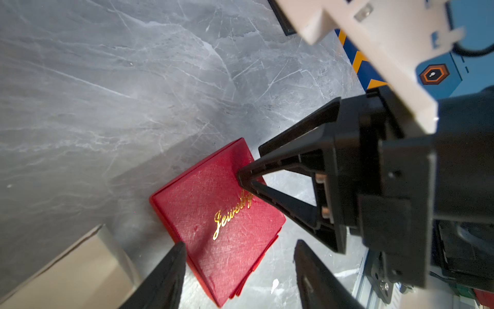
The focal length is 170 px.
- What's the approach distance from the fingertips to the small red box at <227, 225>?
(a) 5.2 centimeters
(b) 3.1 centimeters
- (b) 3.1 centimeters
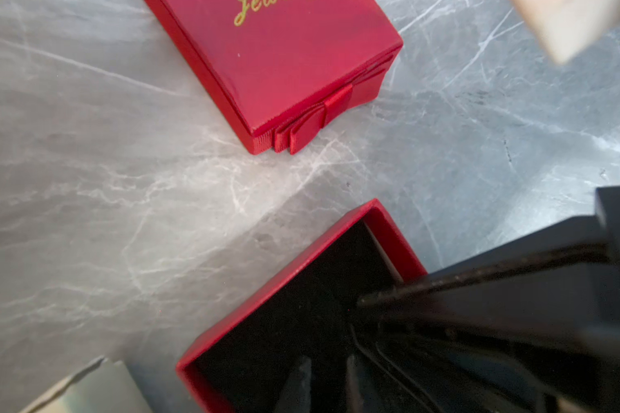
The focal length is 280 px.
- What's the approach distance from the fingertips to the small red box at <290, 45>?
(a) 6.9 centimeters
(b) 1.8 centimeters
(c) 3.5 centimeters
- (a) 6.9 centimeters
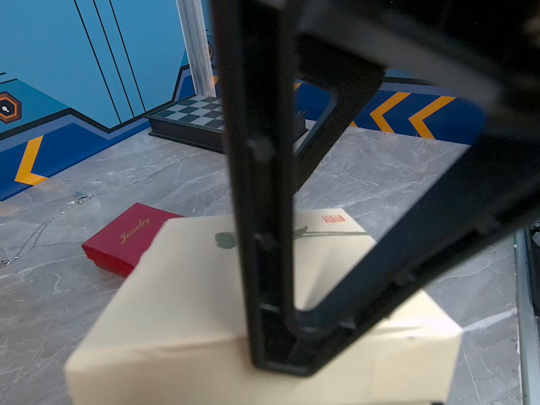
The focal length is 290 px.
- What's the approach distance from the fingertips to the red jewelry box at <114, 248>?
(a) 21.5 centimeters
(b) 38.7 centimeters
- (a) 21.5 centimeters
